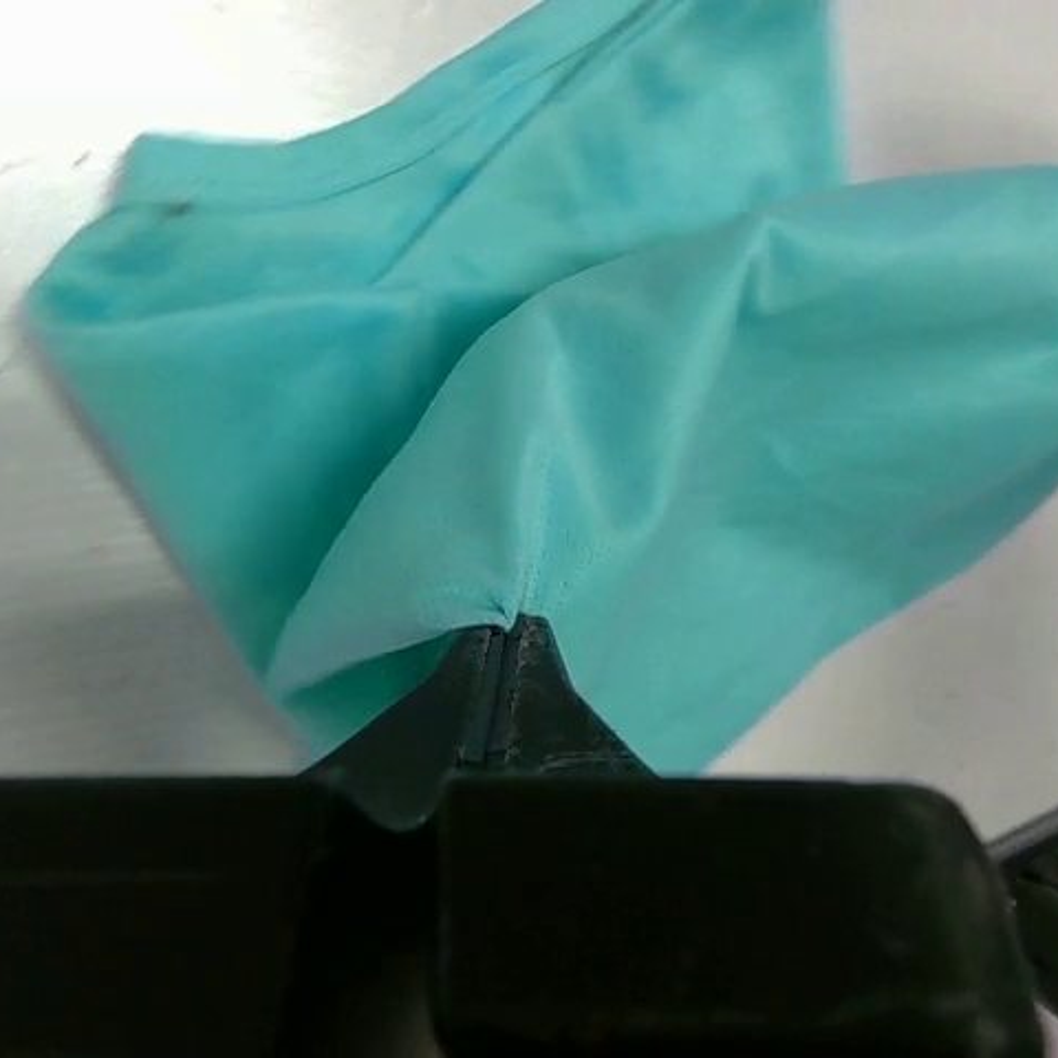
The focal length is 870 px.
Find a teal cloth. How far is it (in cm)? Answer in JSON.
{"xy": [554, 340], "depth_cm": 17.6}
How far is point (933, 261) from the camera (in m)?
0.189
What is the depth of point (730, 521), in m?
0.236
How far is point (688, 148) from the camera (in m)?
0.239
